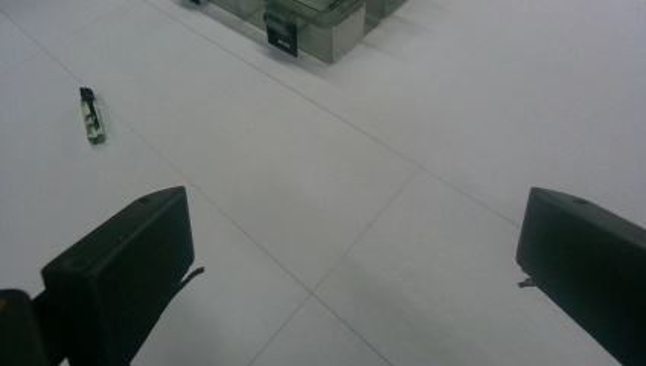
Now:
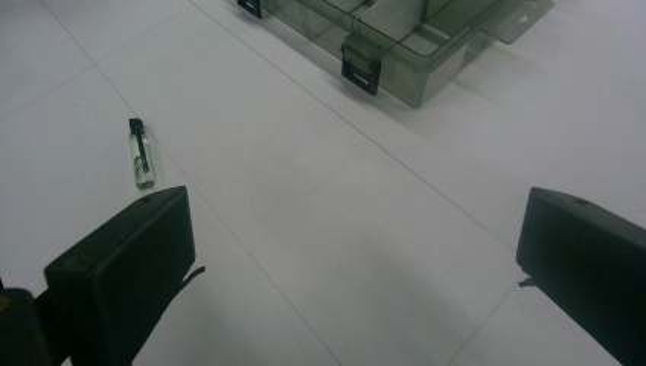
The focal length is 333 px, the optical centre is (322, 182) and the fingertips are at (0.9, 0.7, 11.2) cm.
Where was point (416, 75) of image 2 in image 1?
[323, 31]
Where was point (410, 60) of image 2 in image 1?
[316, 18]
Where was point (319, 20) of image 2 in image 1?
[249, 2]
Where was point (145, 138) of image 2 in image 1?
[96, 104]
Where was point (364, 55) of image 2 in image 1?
[281, 19]
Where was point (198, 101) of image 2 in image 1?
[145, 73]
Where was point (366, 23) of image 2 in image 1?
out of view
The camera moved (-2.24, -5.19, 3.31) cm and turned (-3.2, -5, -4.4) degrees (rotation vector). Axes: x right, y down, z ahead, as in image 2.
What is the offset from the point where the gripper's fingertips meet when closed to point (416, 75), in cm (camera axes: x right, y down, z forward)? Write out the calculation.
In image 1: (323, 31)
Lens distortion: small
Corrected for the turn = (323, 31) rotated by (3.2, 5, 4.4) degrees = (365, 9)
Disparity in y = 9 − 75 = -66 px
Pixels from centre = 9 − 182 = -173 px
Depth = (focal length × move down − pixels from centre × move ahead) ÷ disparity = (333 × (-5.19) − (-173) × 3.31) ÷ (-66) = (-1728.27 − (-572.63)) ÷ (-66) = -1155.64 ÷ (-66) = 17.5 cm
Right of the camera = (x − centre x) × depth ÷ focal length = (416 − 322) × 17.5 ÷ 333 = 4.9 cm
Down from the camera = (y − centre y) × depth ÷ focal length = (75 − 182) × 17.5 ÷ 333 = -5.6 cm
Offset = (right, down, depth) − fingertips = (4.9, -5.6, 17.5) − (0.9, 0.7, 11.2) = (4.0, -6.3, 6.3) cm
Between the fingers? no
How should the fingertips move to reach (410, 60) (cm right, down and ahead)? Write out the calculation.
In image 1: (316, 18)
Lens distortion: small
Corrected for the turn = (316, 18) rotated by (3.2, 5, 4.4) degrees = (359, -5)
Disparity in y = -5 − 60 = -65 px
Pixels from centre = -5 − 182 = -187 px
Depth = (focal length × move down − pixels from centre × move ahead) ÷ disparity = (333 × (-5.19) − (-187) × 3.31) ÷ (-65) = (-1728.27 − (-618.97)) ÷ (-65) = -1109.3 ÷ (-65) = 17.1 cm
Right of the camera = (x − centre x) × depth ÷ focal length = (410 − 322) × 17.1 ÷ 333 = 4.5 cm
Down from the camera = (y − centre y) × depth ÷ focal length = (60 − 182) × 17.1 ÷ 333 = -6.3 cm
Offset = (right, down, depth) − fingertips = (4.5, -6.3, 17.1) − (0.9, 0.7, 11.2) = (3.6, -7.0, 5.9) cm
Between the fingers? no
